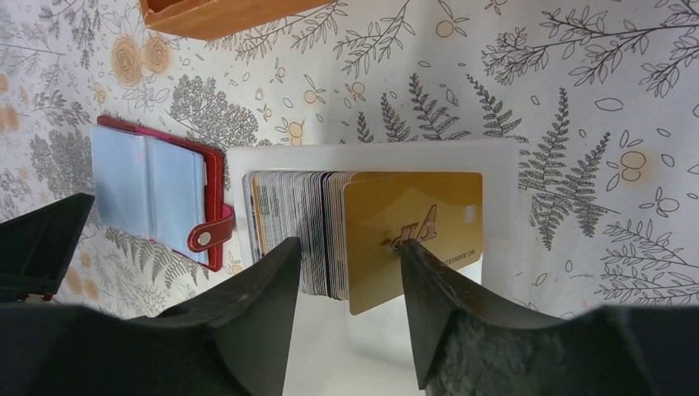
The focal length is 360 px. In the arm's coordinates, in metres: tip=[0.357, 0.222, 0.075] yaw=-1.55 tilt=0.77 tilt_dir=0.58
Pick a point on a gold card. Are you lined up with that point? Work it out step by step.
Gold card: at (418, 205)
Going straight down, the gripper lands at: (350, 245)
Error right in the image: about 0.024 m
Error up in the image: about 0.017 m
Image right, in the arm's axes = (cos(yaw), sin(yaw)) = (cos(-1.55), sin(-1.55)) = (0.021, -1.000)
Image up, in the arm's axes = (-sin(yaw), cos(yaw)) = (1.000, 0.021)
Move = error right * image right + error up * image up = 0.024 * (0.021, -1.000) + 0.017 * (1.000, 0.021) = (0.018, -0.024) m
Target = tip + move = (0.357, 0.222) + (0.018, -0.024) = (0.375, 0.198) m
Distance to move = sqrt(0.018^2 + (-0.024)^2) = 0.030 m
Lined up (within 0.02 m)? 0.030 >= 0.02, so no
